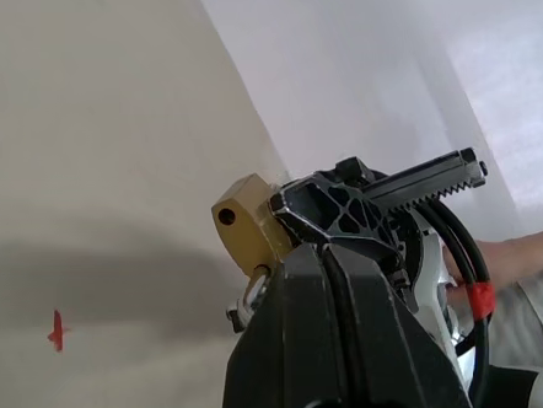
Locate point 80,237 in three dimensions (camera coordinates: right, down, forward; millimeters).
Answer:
(-85, 15, 216)

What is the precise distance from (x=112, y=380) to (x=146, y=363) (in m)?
0.027

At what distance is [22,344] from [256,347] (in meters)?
0.133

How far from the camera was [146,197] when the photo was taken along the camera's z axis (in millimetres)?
288

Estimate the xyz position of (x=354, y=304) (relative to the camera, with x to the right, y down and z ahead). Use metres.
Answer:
(0.012, 0.015, 0.070)

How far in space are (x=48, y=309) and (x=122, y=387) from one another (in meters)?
0.048

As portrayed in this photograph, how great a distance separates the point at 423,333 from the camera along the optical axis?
0.224 feet

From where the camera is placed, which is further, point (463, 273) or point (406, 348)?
point (463, 273)

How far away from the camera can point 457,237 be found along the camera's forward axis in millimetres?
193

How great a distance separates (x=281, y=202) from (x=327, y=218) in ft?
0.062

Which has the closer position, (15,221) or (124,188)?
(15,221)

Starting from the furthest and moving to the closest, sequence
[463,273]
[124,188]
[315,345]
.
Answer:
[124,188]
[463,273]
[315,345]

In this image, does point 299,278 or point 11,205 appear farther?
point 11,205

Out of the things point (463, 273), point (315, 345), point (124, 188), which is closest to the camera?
point (315, 345)

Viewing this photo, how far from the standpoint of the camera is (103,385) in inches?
7.62

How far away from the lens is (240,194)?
127 mm

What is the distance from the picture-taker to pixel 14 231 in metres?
0.182

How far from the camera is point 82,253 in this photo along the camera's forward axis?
0.214 m

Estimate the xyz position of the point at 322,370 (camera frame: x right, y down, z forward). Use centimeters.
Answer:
(0.6, 2.1, 6.1)

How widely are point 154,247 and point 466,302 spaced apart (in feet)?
0.546

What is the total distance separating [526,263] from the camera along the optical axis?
635 millimetres

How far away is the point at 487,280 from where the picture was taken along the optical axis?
0.187m
